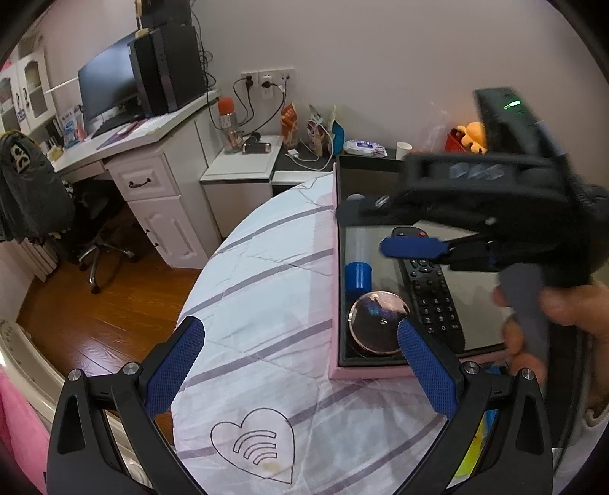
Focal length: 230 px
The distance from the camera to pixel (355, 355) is 5.1 in.
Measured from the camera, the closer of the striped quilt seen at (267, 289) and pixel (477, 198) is pixel (477, 198).
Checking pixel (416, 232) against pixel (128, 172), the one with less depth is pixel (416, 232).
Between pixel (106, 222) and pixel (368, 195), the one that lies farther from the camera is pixel (106, 222).
